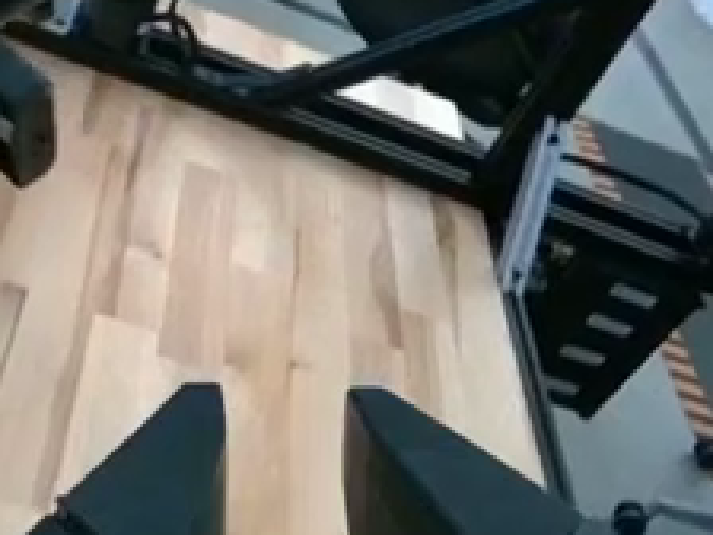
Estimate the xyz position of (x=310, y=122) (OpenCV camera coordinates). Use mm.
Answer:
(-42, -125, 892)

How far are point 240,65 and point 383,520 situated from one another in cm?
83.1

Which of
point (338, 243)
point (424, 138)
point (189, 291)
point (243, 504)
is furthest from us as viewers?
point (424, 138)

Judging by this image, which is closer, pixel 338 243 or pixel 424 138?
pixel 338 243

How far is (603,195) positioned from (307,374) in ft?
1.439

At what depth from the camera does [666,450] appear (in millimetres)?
2197

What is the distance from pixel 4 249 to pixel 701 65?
3993 mm

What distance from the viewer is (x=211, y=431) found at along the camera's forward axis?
0.093 metres

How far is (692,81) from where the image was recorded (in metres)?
4.026

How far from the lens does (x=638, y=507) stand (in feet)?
6.462

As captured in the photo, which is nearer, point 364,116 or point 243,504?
point 243,504

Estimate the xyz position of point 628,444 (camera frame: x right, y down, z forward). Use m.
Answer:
(0.528, 0.350, 2.163)

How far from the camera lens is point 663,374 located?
2408mm

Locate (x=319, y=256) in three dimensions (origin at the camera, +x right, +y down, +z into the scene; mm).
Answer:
(-30, -9, 785)

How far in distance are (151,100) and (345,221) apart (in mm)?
188

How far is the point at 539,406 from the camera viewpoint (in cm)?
77.2

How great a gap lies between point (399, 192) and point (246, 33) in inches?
8.64

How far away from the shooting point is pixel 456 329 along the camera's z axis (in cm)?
79.5

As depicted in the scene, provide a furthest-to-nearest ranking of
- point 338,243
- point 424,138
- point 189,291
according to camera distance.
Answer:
point 424,138 > point 338,243 > point 189,291

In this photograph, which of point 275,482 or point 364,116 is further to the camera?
point 364,116

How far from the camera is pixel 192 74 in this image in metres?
0.856

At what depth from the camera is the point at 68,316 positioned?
61.8 centimetres

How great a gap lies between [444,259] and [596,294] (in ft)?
0.705
